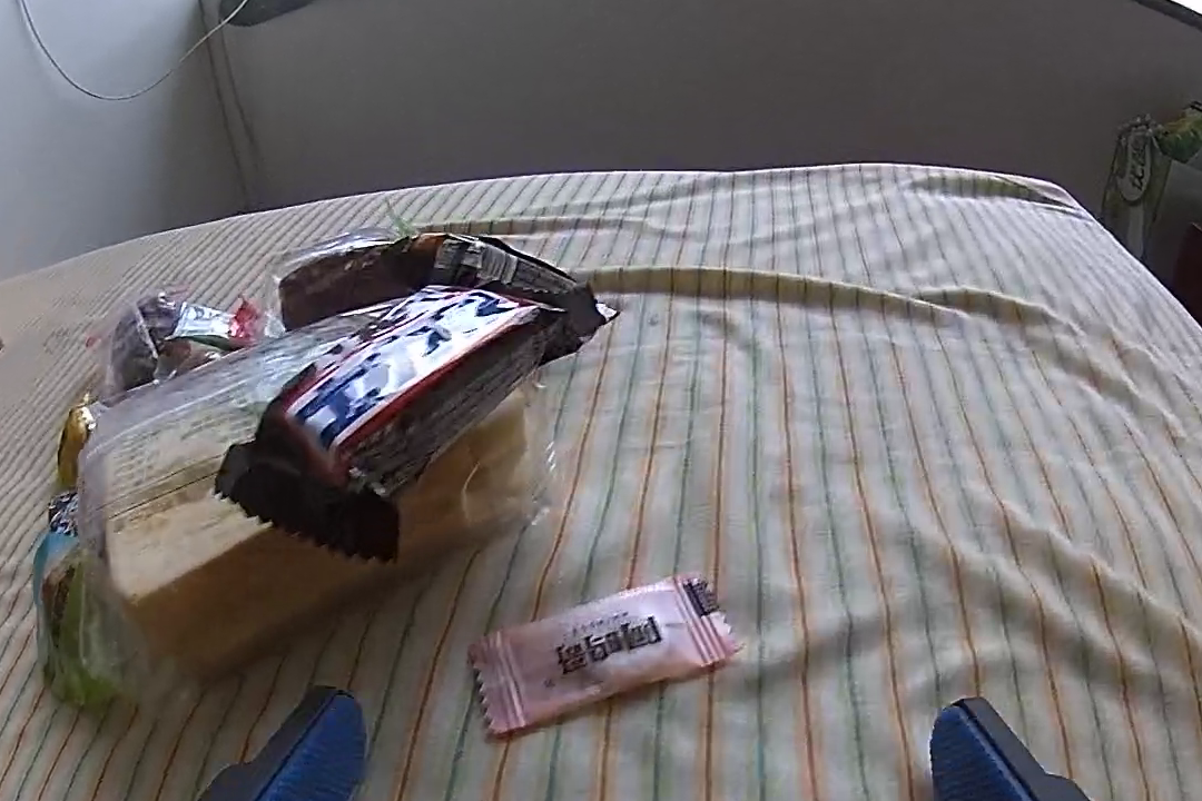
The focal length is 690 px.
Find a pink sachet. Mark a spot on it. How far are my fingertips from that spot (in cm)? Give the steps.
Where the fingertips would meet: at (648, 692), depth: about 12.9 cm
Pink sachet: at (611, 645), depth: about 13.0 cm
Forward = object depth - fingertip depth = 13.0 - 12.9 = 0.1 cm
Right of the fingertips: about -0.7 cm
Down from the fingertips: about -0.9 cm
Distance = sqrt(forward^2 + right^2 + down^2) = sqrt(0.1^2 + (-0.7)^2 + (-0.9)^2) = 1.1 cm
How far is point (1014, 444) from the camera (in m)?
0.172
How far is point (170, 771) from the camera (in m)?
0.111
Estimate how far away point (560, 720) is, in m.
0.122
